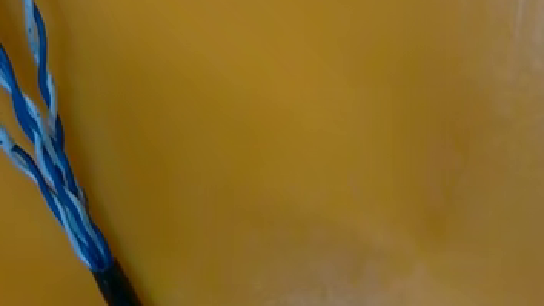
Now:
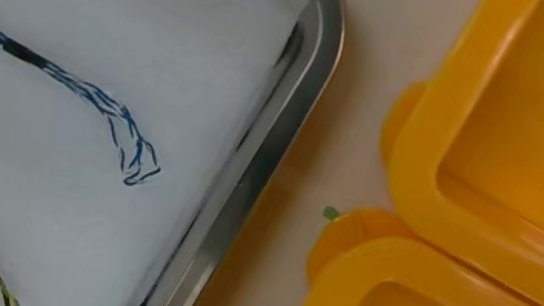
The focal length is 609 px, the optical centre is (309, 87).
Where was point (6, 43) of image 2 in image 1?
out of view
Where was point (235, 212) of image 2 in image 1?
out of view
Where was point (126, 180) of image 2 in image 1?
out of view
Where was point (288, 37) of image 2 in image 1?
out of view
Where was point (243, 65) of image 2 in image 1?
out of view
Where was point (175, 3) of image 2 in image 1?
out of view
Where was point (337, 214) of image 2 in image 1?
out of view
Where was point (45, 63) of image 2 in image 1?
out of view
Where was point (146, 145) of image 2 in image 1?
out of view
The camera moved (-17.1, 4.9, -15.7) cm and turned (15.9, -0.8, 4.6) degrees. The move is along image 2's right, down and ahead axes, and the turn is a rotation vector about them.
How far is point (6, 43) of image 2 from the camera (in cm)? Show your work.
In image 1: out of view, so can't triangulate
Depth by eye: about 24.7 cm
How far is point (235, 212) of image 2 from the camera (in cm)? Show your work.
In image 1: out of view, so can't triangulate
Depth by eye: about 22.7 cm
